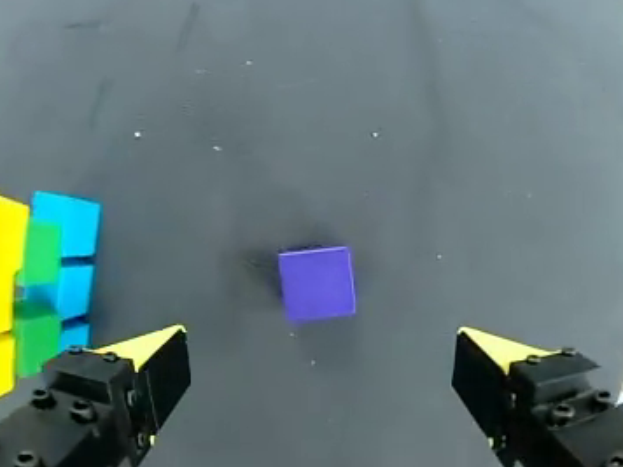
How far is the small purple cube at 315,277 from me, looking through this camera?
a. 151 mm b. 91 mm
a
Test: the small purple cube at 315,277 width greater than 14 mm?
a. No b. Yes
b
Could you tell me how far apart the uncovered green cube at 35,329 and the small purple cube at 315,277 really are?
a. 557 mm b. 139 mm c. 279 mm
b
